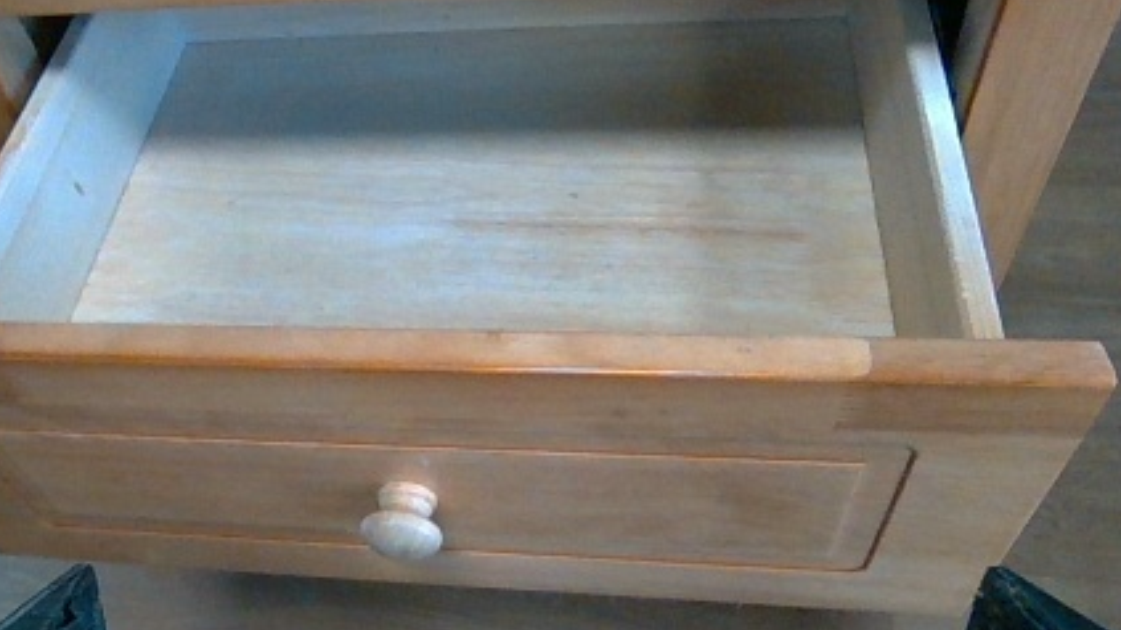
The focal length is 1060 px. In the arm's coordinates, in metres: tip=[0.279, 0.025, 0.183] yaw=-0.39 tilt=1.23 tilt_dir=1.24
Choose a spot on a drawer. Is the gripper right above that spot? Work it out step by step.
Drawer: pixel (459, 467)
Going straight down, the gripper lands: below the picture
Error right in the picture ≈ -0.028 m
Error up in the picture ≈ 0.132 m
Picture right, in the arm's axes = (cos(yaw), sin(yaw)) = (cos(-0.39), sin(-0.39)) = (0.925, -0.380)
Picture up, in the arm's axes = (-sin(yaw), cos(yaw)) = (0.380, 0.925)
Move = error right × picture right + error up × picture up = -0.028 × (0.925, -0.380) + 0.132 × (0.380, 0.925) = (0.024, 0.133) m
Goal = tip + move = (0.279, 0.025) + (0.024, 0.133) = (0.303, 0.158) m
Length of the move = √(0.024² + 0.133²) = 0.135 m
Lined up (within 0.02 m)? 0.135 ≥ 0.02, so no
